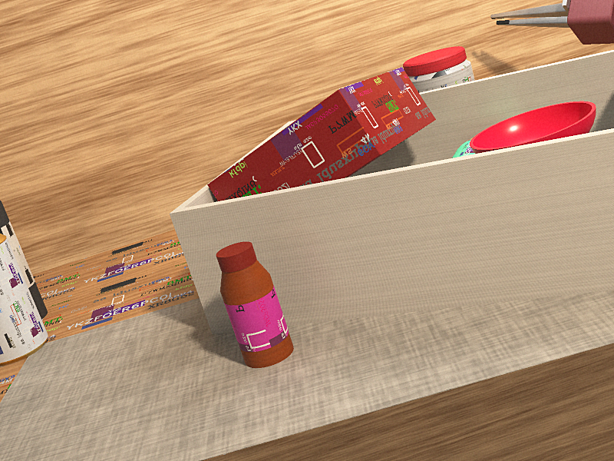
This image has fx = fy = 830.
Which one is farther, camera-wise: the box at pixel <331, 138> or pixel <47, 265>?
Pixel <47, 265>
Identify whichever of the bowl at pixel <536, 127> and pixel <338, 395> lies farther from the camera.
The bowl at pixel <536, 127>
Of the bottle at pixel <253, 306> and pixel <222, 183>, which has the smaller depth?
The bottle at pixel <253, 306>
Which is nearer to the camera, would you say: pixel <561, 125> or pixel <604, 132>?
Pixel <604, 132>
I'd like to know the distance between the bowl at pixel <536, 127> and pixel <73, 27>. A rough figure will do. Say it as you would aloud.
Seventy-one centimetres
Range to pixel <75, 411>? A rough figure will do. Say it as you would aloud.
Sixty-nine centimetres
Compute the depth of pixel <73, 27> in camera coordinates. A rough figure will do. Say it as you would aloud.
One hundred seventeen centimetres
